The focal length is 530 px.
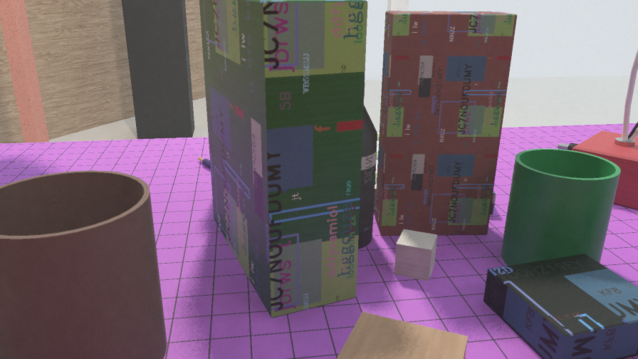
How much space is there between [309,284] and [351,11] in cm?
17.4

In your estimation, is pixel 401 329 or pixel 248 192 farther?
pixel 248 192

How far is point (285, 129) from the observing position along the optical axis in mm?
306

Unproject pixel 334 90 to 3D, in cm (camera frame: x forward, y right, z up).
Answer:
(31.0, 0.9, 5.2)

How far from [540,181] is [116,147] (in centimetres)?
53.2

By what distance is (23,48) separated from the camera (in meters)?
2.179

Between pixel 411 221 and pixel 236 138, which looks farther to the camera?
pixel 411 221

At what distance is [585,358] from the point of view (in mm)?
302

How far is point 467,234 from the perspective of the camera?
46.3cm

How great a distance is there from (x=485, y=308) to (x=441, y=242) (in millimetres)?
97

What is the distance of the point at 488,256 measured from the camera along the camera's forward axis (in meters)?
0.429

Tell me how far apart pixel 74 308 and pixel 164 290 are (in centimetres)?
12.7

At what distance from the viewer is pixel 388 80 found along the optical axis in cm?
41.8

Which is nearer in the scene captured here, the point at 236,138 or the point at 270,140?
the point at 270,140

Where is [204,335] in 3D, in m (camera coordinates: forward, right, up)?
(0.330, -0.072, -0.098)

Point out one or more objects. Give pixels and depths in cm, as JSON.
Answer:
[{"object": "mug", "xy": [79, 269], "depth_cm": 24.6}, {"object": "block", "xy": [415, 254], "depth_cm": 38.9}, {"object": "box", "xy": [287, 142], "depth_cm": 30.9}]

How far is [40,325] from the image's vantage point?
249mm

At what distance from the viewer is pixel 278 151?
308 mm
